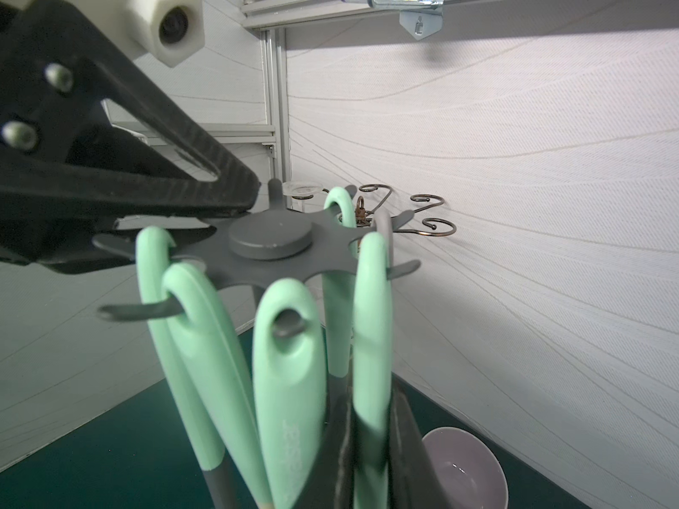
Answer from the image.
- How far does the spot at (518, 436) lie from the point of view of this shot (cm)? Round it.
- around 45 centimetres
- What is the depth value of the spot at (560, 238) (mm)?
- around 339 millimetres
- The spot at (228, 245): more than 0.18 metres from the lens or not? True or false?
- false
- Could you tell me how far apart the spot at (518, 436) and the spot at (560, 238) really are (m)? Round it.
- around 0.32 metres
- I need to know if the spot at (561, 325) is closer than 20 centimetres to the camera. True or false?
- false
